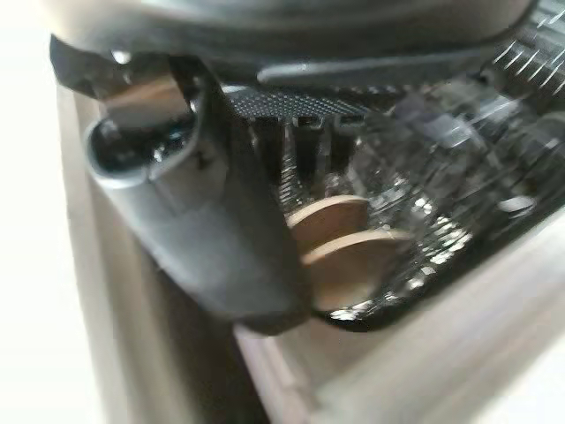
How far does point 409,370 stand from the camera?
104 millimetres

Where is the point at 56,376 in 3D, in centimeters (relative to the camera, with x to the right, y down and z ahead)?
(-10.6, 7.3, 12.5)

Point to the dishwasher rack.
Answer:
[459, 168]

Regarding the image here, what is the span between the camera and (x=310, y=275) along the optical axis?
0.337 feet

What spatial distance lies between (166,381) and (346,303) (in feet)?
0.285

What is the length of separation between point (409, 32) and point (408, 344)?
10.5 centimetres

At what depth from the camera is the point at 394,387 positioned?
0.089 m

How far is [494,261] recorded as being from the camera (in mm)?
103

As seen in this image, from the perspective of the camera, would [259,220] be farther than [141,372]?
No

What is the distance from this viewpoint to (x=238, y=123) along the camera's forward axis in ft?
0.202

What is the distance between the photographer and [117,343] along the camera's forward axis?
12.7cm

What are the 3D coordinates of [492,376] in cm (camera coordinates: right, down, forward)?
(8.3, 6.1, 10.5)

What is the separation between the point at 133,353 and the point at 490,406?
146 millimetres

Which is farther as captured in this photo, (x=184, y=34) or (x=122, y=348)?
(x=122, y=348)

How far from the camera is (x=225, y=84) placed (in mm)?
60

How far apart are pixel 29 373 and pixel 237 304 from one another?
5.05 inches

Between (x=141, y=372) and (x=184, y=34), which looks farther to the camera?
(x=141, y=372)

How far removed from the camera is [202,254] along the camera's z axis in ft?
0.209
